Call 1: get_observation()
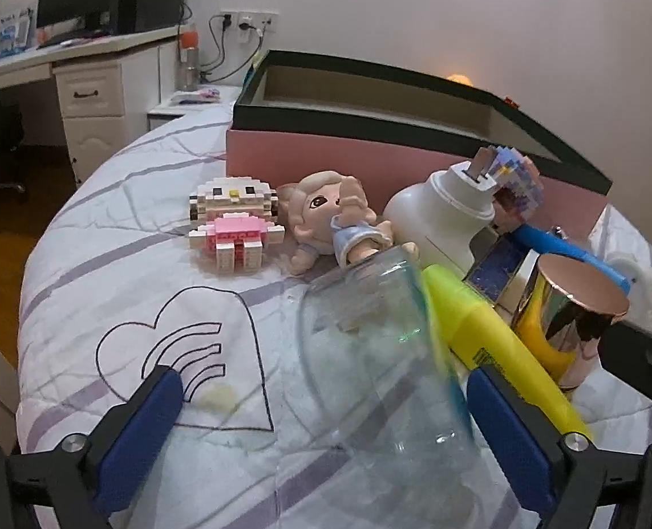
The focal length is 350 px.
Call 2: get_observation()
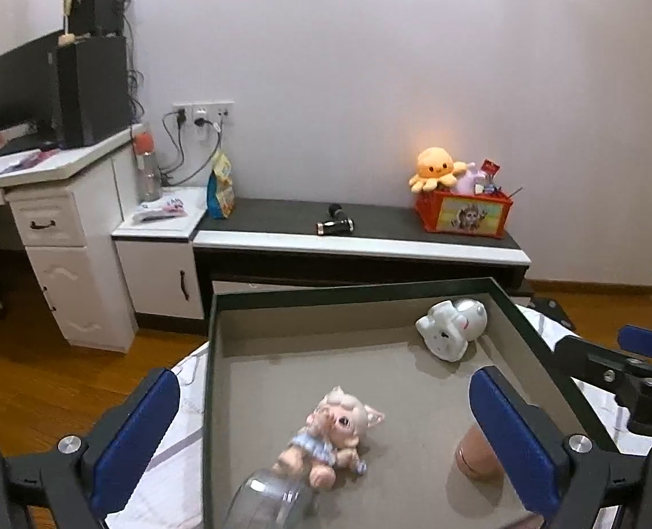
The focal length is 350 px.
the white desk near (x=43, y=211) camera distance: 0.79 m
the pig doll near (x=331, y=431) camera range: 0.21 m
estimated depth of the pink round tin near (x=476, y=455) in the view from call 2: 0.20 m
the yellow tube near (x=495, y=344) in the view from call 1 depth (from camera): 0.12 m
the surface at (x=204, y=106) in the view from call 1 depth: 1.12 m
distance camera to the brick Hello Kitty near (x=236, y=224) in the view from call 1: 0.15 m
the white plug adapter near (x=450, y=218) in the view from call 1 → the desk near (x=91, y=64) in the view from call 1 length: 1.18 m
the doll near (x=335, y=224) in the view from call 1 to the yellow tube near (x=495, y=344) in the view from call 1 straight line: 0.08 m
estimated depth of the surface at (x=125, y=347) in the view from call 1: 0.11 m
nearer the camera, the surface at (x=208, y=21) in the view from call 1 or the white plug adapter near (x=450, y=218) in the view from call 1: The white plug adapter near (x=450, y=218) in the view from call 1
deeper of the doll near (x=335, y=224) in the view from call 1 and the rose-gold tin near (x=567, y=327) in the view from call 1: The doll
